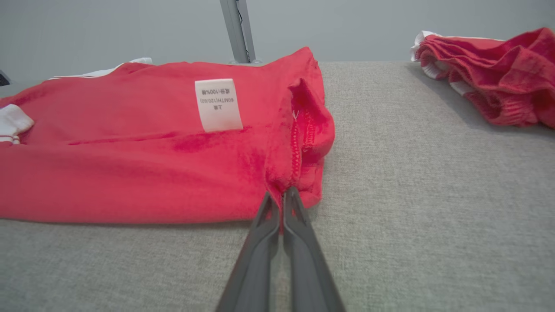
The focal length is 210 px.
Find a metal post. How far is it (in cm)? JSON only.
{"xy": [236, 30], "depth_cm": 56.8}
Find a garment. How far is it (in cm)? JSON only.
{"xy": [286, 181], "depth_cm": 10.4}
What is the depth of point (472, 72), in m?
0.155
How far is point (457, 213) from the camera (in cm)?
11.4
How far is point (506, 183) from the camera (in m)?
0.124
